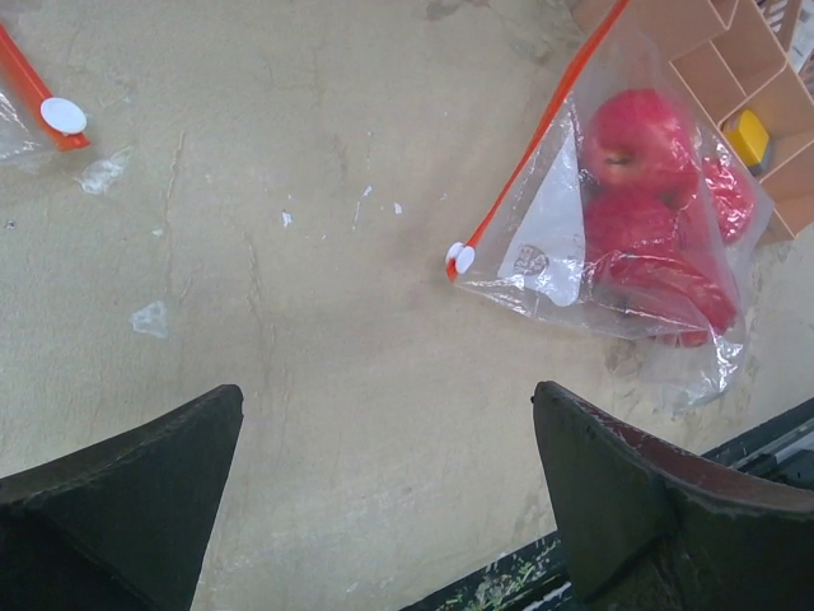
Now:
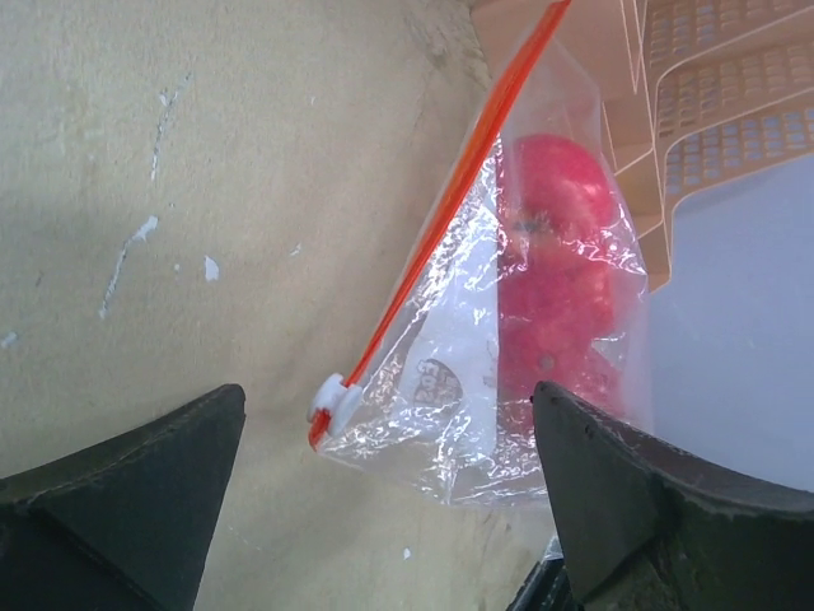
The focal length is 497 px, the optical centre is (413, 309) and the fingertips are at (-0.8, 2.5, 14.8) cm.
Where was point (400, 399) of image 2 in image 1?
[506, 264]
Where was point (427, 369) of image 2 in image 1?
[525, 250]
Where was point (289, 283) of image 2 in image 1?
[440, 214]
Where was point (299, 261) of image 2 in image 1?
[445, 202]
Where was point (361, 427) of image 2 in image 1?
[479, 274]
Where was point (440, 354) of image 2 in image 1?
[533, 241]
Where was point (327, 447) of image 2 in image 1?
[459, 282]
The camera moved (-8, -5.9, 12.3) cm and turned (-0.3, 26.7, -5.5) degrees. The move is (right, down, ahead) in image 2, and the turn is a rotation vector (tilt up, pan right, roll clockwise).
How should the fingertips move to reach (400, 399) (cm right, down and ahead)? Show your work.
In image 1: (506, 264)
Lens distortion: small
Corrected for the turn = (506, 264) rotated by (0.3, -26.7, 5.5) degrees = (274, 258)
Disparity in y = 258 - 399 = -141 px
Pixels from centre = 258 - 309 = -51 px
Depth = (focal length · move down - pixels from centre · move ahead) / disparity = (497 · (-5.9) - (-51) · 12.3) / (-141) = (-2932.3 - (-627.3)) / (-141) = -2305 / (-141) = 16.3 cm
Right of the camera = (x - centre x) · depth / focal length = (400 - 413) · 16.3 / 497 = -0.4 cm
Down from the camera = (y - centre y) · depth / focal length = (399 - 309) · 16.3 / 497 = 3.0 cm
From the fingertips = (right, down, depth) - fingertips = (-0.4, 3.0, 16.3) - (-0.8, 2.5, 14.8) = (0.4, 0.5, 1.5) cm
If I closed now, would that point be between the fingertips? maybe
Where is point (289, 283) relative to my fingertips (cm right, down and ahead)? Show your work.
In image 1: (440, 214)
Lens distortion: small
Corrected for the turn = (440, 214) rotated by (0.3, -26.7, 5.5) degrees = (207, 194)
Disparity in y = 194 - 283 = -89 px
Pixels from centre = 194 - 309 = -115 px
Depth = (focal length · move down - pixels from centre · move ahead) / disparity = (497 · (-5.9) - (-115) · 12.3) / (-89) = (-2932.3 - (-1414.5)) / (-89) = -1517.8 / (-89) = 17.1 cm
Right of the camera = (x - centre x) · depth / focal length = (289 - 413) · 17.1 / 497 = -4.3 cm
Down from the camera = (y - centre y) · depth / focal length = (283 - 309) · 17.1 / 497 = -0.9 cm
From the fingertips = (right, down, depth) - fingertips = (-4.3, -0.9, 17.1) - (-0.8, 2.5, 14.8) = (-3.5, -3.4, 2.3) cm
If I closed now, would that point be between the fingertips? no
